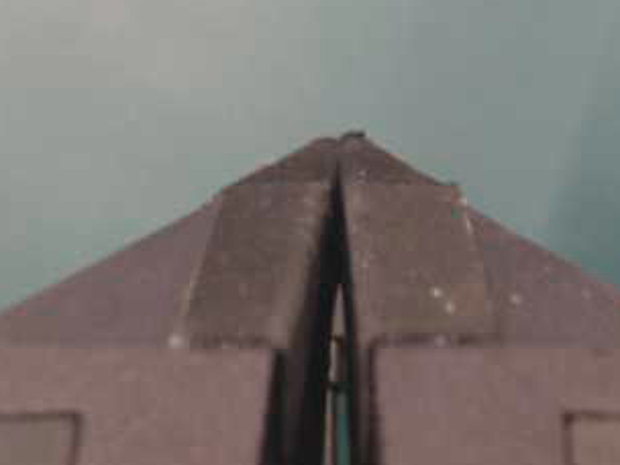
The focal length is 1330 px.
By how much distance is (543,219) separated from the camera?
20.5 cm

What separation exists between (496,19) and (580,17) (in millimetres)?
14

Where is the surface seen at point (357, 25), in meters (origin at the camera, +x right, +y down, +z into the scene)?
(0.008, -0.036, 0.227)

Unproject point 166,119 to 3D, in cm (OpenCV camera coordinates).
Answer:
(-2.4, -1.9, 22.2)

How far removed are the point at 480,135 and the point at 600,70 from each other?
2.3 cm

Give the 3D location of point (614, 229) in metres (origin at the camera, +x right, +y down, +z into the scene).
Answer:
(0.047, 0.000, 0.203)

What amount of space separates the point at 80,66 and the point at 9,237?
1.32 inches

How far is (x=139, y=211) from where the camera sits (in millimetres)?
215

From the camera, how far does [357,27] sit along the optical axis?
0.742ft

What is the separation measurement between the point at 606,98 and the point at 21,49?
0.337ft

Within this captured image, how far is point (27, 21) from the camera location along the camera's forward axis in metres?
0.24

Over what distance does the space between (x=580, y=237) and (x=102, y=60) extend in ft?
0.29

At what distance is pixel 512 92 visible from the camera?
216 millimetres

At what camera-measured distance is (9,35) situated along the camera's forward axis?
23.8 cm

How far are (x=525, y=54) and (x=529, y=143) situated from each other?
1.8 cm

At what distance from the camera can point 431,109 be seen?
0.709 ft

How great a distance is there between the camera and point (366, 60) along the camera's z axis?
222 millimetres

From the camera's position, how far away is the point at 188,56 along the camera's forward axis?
22.8 cm
